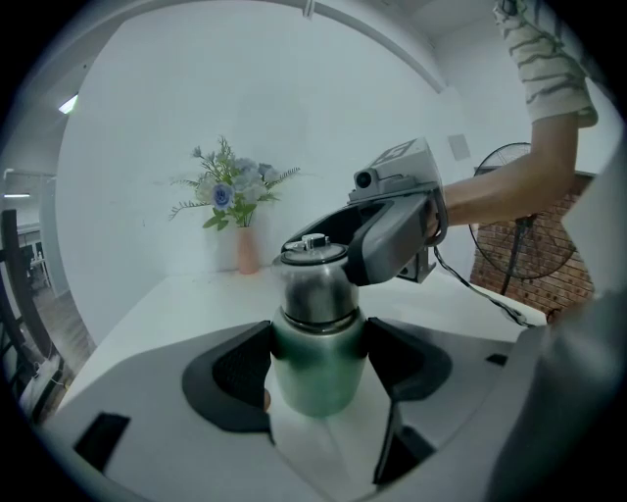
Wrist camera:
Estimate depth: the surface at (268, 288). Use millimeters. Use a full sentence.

Measured from the camera, the surface at (268, 288) is 324mm away.

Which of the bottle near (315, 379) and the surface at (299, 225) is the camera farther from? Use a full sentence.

Comparing the bottle near (315, 379) with the surface at (299, 225), the object at greater depth is the surface at (299, 225).

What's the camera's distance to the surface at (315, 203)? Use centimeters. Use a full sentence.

The camera sees the surface at (315, 203) at a depth of 46.8cm.

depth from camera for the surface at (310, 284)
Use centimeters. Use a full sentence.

The surface at (310, 284) lies at roughly 7.5cm from the camera.

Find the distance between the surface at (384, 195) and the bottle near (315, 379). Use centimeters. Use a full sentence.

The straight-line distance between the surface at (384, 195) and the bottle near (315, 379) is 15.4cm.

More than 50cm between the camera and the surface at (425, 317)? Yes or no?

No

